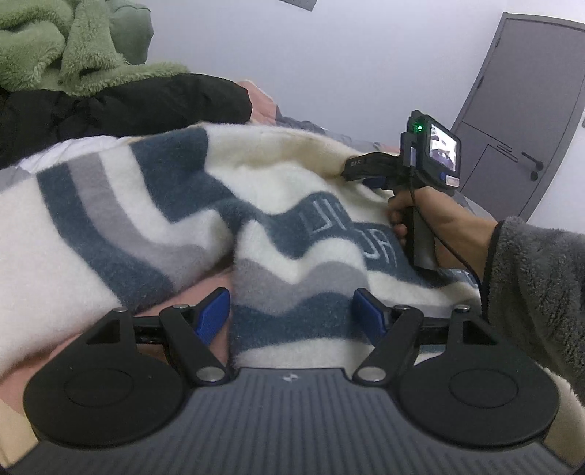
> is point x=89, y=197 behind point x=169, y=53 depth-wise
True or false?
false
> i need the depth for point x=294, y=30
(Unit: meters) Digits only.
1.26
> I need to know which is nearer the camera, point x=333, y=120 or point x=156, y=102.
point x=156, y=102
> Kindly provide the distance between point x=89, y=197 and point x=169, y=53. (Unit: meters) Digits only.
1.60
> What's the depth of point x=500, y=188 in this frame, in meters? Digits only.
1.19
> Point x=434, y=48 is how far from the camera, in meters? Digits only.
1.31
